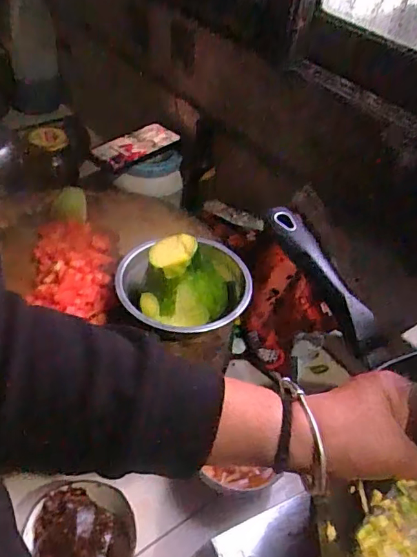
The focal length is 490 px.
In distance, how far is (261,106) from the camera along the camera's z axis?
2.356 feet

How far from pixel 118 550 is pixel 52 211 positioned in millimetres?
473

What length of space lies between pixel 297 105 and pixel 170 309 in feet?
1.075

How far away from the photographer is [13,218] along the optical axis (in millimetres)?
716

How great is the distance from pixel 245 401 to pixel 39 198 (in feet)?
1.902

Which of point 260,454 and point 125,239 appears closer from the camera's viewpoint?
point 260,454

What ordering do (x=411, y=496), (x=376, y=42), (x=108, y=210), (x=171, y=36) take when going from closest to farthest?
(x=411, y=496), (x=376, y=42), (x=108, y=210), (x=171, y=36)

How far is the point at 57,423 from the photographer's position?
29.2 centimetres

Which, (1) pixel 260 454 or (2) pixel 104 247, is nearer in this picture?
(1) pixel 260 454

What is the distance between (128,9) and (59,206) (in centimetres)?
37.3

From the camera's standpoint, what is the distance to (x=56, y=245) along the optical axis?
2.235ft

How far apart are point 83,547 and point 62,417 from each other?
0.876 feet

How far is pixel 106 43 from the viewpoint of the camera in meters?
0.888

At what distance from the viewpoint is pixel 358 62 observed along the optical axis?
0.587m

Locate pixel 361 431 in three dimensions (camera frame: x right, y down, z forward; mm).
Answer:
(89, 89, 292)

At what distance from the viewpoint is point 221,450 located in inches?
11.77

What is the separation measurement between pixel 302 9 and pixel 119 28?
36.5 cm

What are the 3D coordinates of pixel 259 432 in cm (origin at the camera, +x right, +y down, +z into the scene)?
(3.1, 9.3, 29.7)

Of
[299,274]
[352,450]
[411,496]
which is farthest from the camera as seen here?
[299,274]

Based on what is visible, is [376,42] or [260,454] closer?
[260,454]

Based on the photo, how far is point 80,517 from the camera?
498 mm

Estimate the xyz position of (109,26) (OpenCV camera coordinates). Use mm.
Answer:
(-174, -442, 861)

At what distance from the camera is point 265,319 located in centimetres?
71.6
